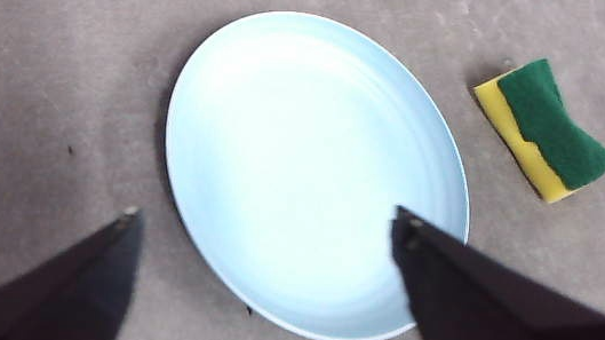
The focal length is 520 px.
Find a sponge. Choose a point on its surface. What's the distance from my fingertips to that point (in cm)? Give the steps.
Where the fingertips would meet: pixel (268, 224), depth ≈ 13.3 cm
Sponge: pixel (558, 156), depth ≈ 38.9 cm
Forward = object depth - fingertip depth = 38.9 - 13.3 = 25.6 cm
Right of the fingertips ≈ 21.6 cm
Down from the fingertips ≈ 0.0 cm
Total distance = √(forward² + right² + down²) = √(25.6² + 21.6² + 0.0²) = 33.5 cm
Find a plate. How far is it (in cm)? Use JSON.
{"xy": [301, 129], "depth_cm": 33.3}
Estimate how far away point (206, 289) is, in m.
0.270
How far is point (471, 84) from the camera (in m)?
0.433
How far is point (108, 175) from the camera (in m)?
0.273
